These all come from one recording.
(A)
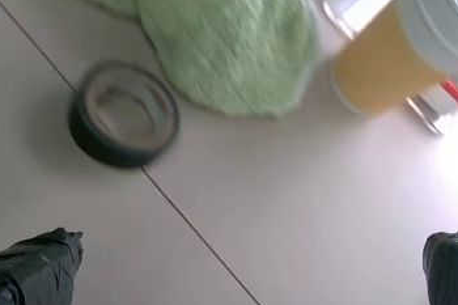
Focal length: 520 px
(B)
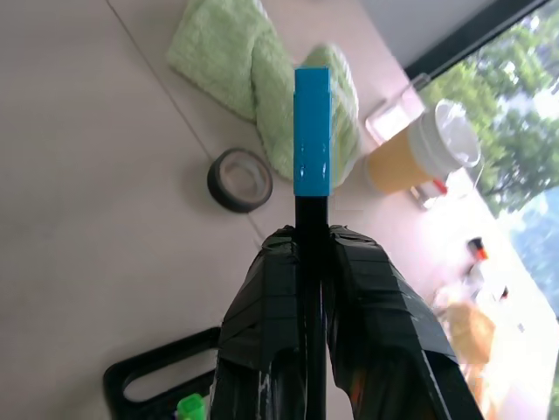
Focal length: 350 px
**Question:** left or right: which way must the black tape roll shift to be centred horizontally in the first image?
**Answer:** right

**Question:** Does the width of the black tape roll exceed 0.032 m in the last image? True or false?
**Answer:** true

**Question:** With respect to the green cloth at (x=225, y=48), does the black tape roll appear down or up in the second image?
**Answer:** down

